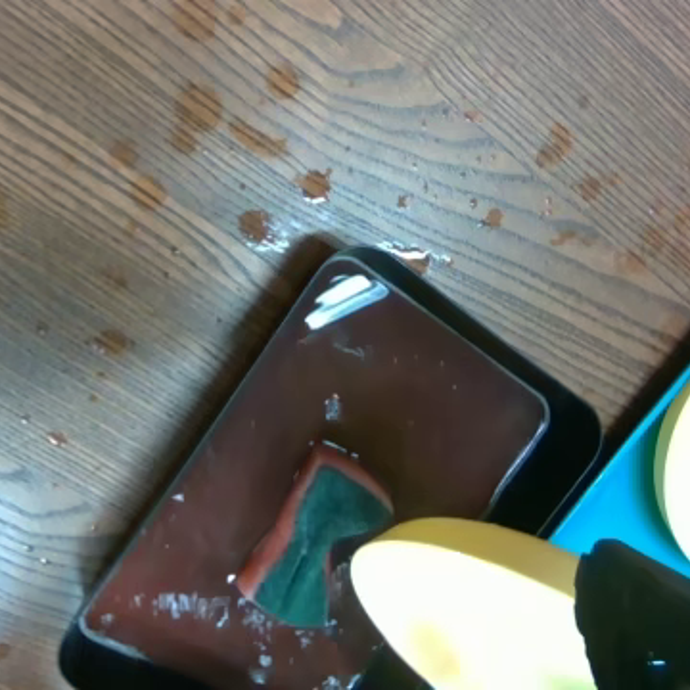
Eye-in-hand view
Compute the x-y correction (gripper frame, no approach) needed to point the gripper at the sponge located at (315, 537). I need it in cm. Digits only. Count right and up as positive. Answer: [2.0, -16.5]
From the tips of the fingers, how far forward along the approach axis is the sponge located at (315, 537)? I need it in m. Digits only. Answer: 0.183
